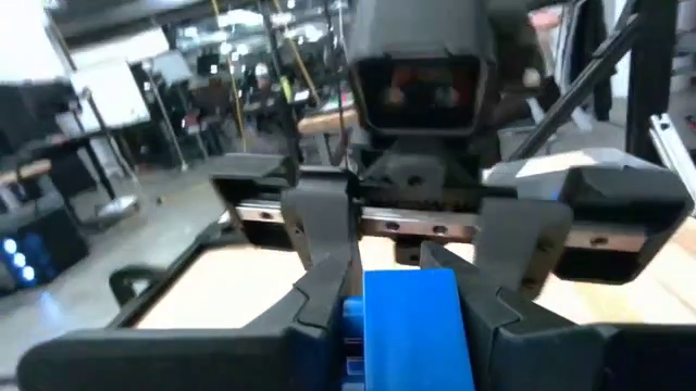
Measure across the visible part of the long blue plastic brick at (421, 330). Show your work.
Physical size ≈ 1.9 cm
Edges: (364, 332), (464, 329)
Size in the image = √((464 − 364)² + (332 − 329)²) = 100 px
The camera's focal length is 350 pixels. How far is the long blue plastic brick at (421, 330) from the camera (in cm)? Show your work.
Depth = focal length × physical size ÷ size in the image = 350 × 1.9 ÷ 100 = 6.7 cm
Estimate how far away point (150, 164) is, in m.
4.86
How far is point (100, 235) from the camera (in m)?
3.62
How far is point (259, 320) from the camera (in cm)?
6.0
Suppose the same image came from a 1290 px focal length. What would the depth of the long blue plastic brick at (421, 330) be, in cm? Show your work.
Depth = focal length × physical size ÷ size in the image = 1290 × 1.9 ÷ 100 = 24.5 cm
